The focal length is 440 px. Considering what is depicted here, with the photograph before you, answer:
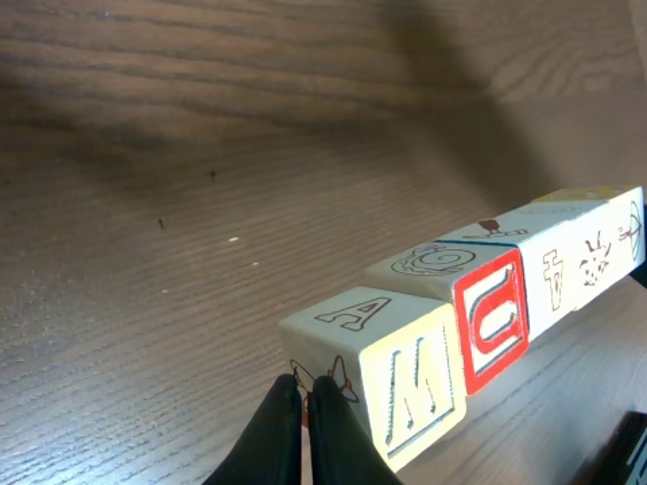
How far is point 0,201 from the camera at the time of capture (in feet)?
0.56

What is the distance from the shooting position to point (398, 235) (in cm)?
31.7

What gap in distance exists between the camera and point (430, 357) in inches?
3.86

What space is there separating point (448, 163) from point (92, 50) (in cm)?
26.9

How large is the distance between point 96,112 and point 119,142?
0.63 inches

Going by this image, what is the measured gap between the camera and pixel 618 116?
2.123 ft

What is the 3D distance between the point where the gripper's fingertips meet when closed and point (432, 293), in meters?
0.04

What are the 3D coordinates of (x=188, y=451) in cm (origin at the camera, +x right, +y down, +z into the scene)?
(-6.5, 10.0, 20.6)

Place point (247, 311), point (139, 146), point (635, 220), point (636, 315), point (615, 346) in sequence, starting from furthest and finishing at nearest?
1. point (636, 315)
2. point (615, 346)
3. point (247, 311)
4. point (139, 146)
5. point (635, 220)

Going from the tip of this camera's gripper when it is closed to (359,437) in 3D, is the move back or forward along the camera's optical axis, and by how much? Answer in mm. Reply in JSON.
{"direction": "back", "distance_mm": 29}

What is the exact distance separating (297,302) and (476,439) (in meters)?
0.20

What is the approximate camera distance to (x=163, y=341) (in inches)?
8.06

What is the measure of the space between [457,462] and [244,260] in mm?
232

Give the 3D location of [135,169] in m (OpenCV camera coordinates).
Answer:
(-0.090, -0.035, 0.205)

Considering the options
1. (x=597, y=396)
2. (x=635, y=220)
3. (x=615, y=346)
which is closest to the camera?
(x=635, y=220)

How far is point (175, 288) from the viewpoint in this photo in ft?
0.69

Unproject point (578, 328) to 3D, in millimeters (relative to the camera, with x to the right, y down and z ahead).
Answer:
(278, 94, 484)

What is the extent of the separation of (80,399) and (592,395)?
51.4cm

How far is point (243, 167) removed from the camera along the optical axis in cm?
24.2

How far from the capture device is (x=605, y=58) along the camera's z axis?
2.104ft

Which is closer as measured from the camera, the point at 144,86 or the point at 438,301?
the point at 438,301

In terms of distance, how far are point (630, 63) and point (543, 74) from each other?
33.8 cm

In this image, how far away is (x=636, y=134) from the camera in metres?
0.69

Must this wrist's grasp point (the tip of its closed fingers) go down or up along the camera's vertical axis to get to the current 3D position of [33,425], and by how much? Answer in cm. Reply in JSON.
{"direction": "down", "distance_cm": 3.9}

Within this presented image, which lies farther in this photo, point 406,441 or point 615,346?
point 615,346

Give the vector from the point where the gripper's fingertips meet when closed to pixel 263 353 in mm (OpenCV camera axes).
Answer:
(-29, 27, 143)

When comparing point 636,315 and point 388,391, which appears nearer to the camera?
point 388,391
